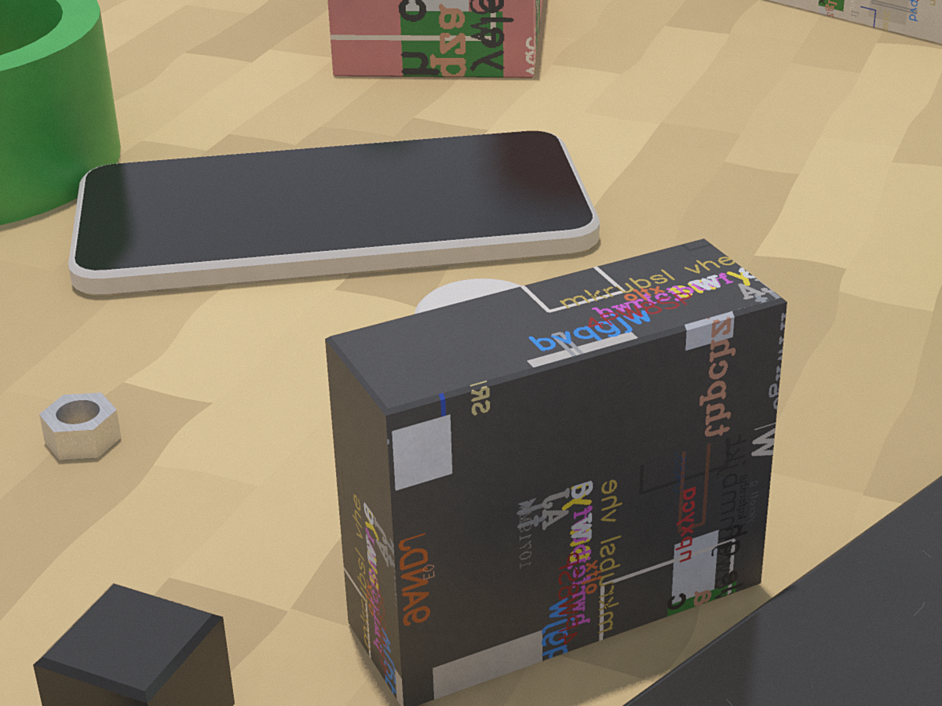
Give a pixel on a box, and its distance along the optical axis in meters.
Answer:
[553, 463], 0.300 meters

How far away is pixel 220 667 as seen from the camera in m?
0.307

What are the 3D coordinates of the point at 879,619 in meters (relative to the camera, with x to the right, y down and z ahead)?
(0.081, 0.053, 0.322)

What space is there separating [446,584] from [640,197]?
225 mm

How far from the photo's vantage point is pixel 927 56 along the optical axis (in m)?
0.593

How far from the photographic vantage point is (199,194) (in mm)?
491

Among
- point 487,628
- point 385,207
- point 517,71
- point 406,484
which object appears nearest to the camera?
point 406,484

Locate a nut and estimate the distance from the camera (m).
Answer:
(80, 426), 0.386 m

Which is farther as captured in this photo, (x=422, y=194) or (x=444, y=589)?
(x=422, y=194)

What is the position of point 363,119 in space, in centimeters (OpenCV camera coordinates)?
(-3.7, -8.0, 55.6)

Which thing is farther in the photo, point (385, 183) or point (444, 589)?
point (385, 183)

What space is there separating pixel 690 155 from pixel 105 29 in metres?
0.248

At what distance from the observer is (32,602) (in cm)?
34.5

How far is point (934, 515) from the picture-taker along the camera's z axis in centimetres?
35.0

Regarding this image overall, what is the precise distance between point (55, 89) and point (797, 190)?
0.749 feet

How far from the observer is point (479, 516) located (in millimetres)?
298

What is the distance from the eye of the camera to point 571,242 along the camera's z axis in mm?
466

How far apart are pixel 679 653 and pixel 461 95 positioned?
0.291 meters

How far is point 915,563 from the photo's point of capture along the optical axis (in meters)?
0.336
